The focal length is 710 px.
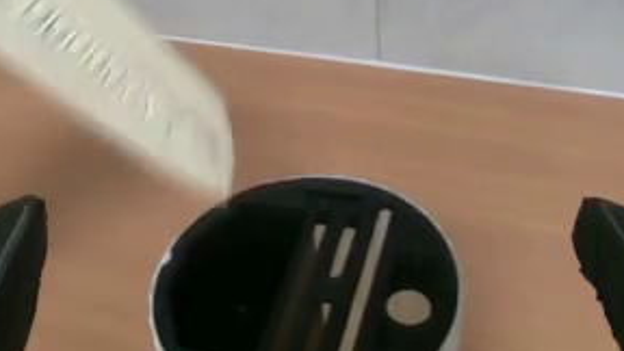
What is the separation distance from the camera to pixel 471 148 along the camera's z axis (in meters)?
0.703

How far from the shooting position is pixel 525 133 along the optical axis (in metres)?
0.711

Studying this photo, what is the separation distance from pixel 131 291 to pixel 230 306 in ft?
0.951

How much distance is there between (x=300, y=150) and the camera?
2.406ft

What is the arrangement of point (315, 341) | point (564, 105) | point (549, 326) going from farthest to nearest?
1. point (564, 105)
2. point (549, 326)
3. point (315, 341)

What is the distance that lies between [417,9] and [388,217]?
1.392 ft

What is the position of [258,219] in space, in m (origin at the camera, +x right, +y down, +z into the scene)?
(-0.028, 0.023, 0.368)

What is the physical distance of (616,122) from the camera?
684 mm

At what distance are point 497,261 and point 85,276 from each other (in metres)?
0.357

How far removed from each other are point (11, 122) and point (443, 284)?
662mm

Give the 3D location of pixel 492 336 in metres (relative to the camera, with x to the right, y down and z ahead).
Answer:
(0.135, 0.122, 0.536)

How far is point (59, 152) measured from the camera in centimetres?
77.4

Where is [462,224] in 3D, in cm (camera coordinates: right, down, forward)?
(12.9, 4.3, 62.4)

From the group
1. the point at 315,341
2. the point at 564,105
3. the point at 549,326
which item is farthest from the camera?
the point at 564,105

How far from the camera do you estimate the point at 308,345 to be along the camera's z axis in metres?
0.316

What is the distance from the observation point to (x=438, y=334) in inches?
12.29

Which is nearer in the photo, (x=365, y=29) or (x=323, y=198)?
(x=323, y=198)

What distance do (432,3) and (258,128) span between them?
0.212 metres

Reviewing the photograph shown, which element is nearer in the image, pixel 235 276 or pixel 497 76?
pixel 235 276

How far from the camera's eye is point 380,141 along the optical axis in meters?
0.729

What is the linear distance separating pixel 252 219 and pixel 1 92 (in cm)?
64.1

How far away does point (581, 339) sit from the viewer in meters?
0.530

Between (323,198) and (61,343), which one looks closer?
(323,198)
